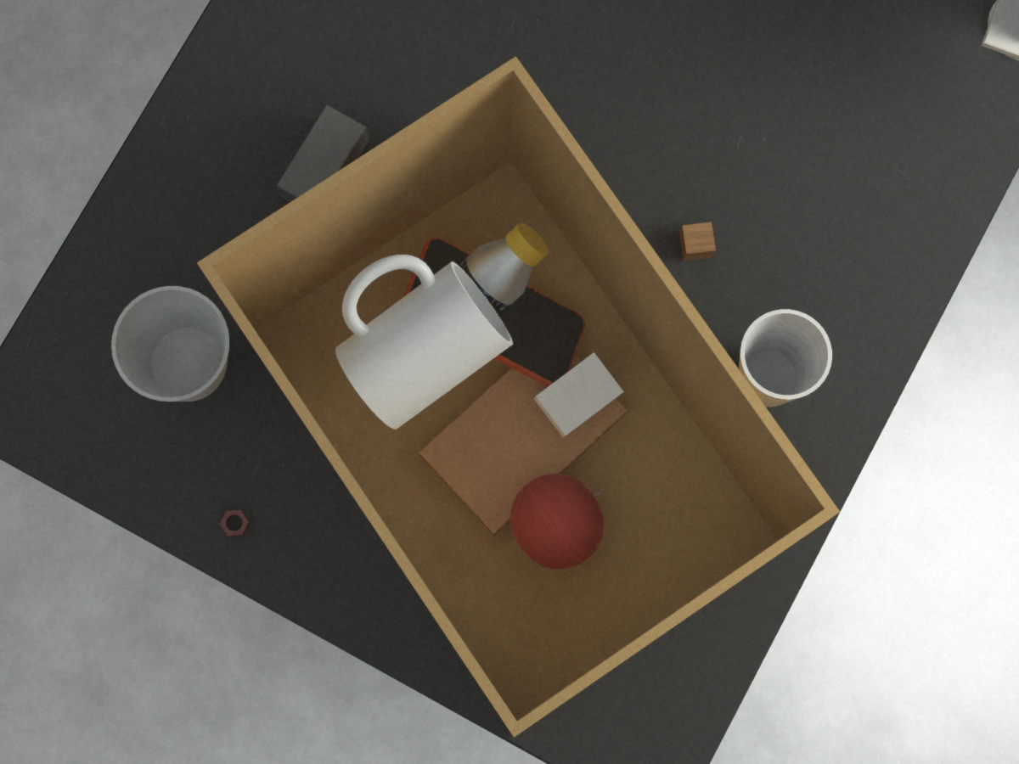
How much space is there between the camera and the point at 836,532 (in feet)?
7.228

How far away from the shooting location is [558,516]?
1.393 m

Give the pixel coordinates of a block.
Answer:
(697, 241)

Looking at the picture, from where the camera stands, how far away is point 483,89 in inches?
51.41

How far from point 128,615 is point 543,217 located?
0.906 meters

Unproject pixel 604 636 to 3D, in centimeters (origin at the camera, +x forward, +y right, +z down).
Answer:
(145.6, 7.2, 19.4)

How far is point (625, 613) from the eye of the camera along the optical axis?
1.460 metres

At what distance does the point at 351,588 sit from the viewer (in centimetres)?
146.5

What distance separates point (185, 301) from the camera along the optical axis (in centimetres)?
144.4

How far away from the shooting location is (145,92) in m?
2.292

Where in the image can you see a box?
(323, 153)

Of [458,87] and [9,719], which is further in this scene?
[9,719]

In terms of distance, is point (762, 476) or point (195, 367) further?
point (195, 367)

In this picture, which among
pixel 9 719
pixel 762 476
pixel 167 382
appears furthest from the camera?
pixel 9 719

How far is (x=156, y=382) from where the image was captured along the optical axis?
1.485 metres

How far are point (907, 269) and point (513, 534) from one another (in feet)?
1.237

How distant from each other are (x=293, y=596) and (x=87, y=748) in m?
0.800

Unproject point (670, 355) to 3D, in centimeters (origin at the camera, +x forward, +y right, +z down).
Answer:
(141.3, 11.9, -2.0)

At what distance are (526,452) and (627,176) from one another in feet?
0.791
